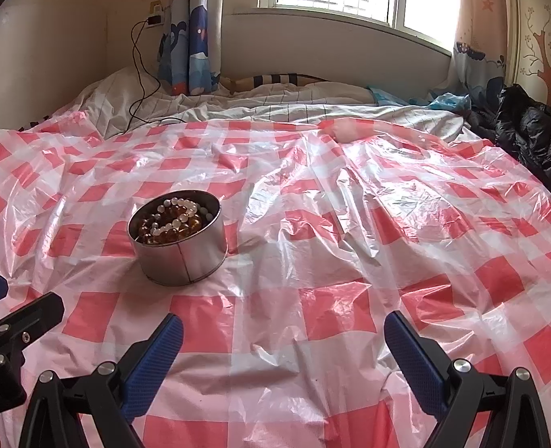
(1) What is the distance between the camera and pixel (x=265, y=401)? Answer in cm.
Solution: around 12.5 centimeters
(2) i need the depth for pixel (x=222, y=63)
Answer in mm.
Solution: around 905 millimeters
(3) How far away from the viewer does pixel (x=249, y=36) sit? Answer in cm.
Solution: around 85.0 centimeters
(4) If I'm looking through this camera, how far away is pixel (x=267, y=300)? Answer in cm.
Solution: around 19.1 centimeters
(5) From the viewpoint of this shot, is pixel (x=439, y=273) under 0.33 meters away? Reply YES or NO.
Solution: YES
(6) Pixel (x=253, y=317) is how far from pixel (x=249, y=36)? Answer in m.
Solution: around 1.123 meters
